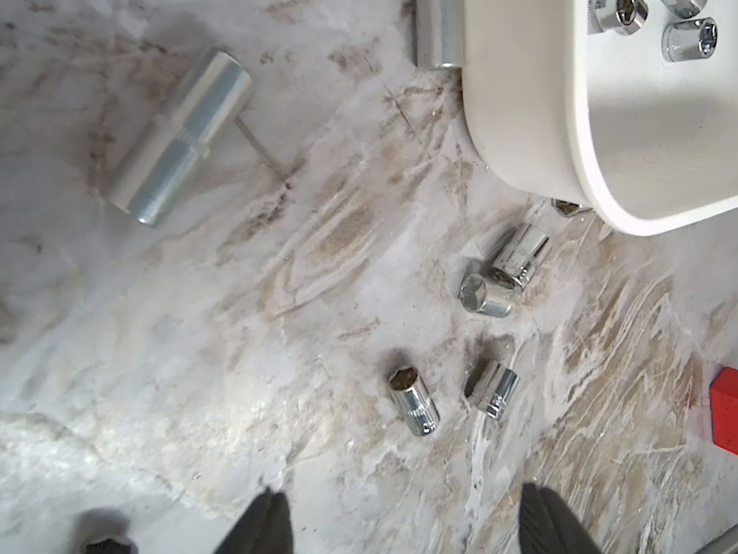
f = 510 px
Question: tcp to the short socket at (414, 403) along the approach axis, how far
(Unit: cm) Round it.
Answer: Around 8 centimetres

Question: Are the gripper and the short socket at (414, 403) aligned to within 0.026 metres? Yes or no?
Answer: No

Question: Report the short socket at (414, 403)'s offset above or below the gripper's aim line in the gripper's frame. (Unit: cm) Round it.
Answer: Down 6 centimetres

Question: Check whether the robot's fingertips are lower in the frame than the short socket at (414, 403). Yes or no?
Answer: Yes

